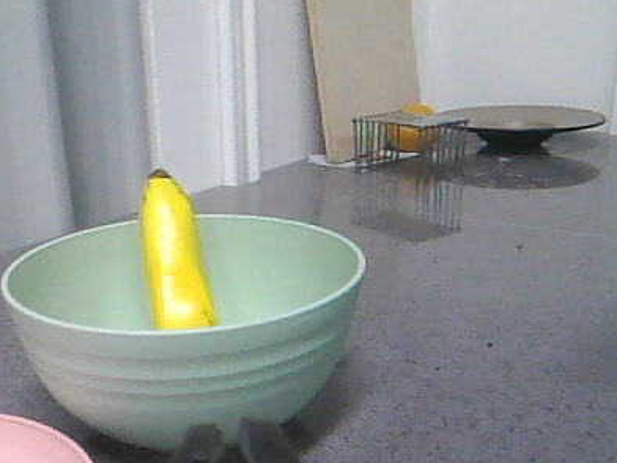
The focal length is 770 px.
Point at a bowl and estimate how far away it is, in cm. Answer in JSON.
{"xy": [139, 381], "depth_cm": 34.9}
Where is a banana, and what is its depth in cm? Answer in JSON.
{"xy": [170, 235], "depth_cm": 48.0}
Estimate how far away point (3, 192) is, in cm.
80.1
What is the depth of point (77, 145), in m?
0.850
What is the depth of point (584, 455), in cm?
41.5
